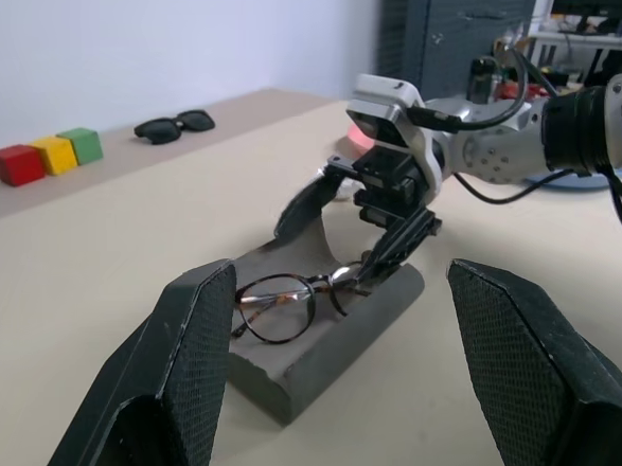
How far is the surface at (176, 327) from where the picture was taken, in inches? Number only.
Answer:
3
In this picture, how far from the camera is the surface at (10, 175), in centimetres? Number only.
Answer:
51
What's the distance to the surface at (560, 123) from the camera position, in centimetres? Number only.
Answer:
30
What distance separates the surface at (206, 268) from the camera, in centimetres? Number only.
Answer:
9
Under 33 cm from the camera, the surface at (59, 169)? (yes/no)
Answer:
no
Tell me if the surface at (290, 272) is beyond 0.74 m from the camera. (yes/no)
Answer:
no
